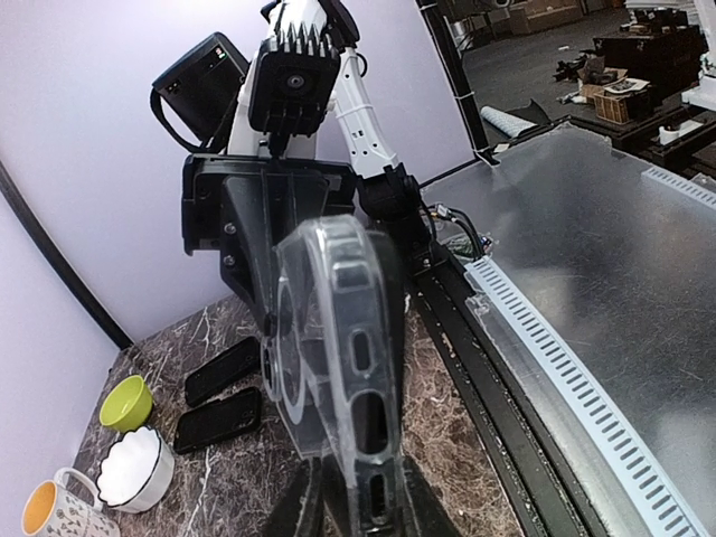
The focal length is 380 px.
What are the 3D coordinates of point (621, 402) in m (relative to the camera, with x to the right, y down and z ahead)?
(0.250, 0.122, 0.277)

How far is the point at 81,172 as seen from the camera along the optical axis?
0.70 metres

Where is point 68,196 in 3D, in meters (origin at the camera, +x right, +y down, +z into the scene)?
(-0.651, -0.171, 0.717)

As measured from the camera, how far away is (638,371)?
0.29 metres

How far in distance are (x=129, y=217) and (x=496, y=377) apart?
2.617 feet

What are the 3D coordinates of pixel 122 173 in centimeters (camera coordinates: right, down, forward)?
(-49.2, -20.8, 71.8)

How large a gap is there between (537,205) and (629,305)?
274mm

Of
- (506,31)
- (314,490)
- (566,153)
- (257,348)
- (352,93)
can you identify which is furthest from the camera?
(506,31)

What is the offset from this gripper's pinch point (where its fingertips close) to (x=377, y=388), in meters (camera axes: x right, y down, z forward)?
(0.003, -0.032, -0.024)

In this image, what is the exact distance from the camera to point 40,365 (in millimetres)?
616

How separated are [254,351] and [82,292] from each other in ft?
1.91

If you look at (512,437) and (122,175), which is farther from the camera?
(122,175)

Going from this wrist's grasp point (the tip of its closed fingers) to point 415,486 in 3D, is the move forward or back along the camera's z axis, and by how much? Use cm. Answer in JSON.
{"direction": "back", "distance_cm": 1.9}

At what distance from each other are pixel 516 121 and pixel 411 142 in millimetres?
2541

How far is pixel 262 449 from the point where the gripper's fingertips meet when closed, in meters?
0.39

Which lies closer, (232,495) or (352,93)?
(232,495)

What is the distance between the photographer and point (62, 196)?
28.09 inches

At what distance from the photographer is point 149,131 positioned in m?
0.69

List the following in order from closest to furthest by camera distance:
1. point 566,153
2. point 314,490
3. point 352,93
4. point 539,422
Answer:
1. point 314,490
2. point 539,422
3. point 352,93
4. point 566,153

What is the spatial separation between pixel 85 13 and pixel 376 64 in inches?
24.51

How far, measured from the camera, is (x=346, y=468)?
7.0 cm

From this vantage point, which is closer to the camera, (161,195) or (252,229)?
(252,229)

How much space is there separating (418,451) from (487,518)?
101mm

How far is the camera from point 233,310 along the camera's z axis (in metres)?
0.75

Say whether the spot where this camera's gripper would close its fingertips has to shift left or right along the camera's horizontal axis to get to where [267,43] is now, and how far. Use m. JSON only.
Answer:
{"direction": "left", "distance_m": 0.036}

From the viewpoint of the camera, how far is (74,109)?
0.62m

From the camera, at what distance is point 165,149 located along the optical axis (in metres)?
0.71
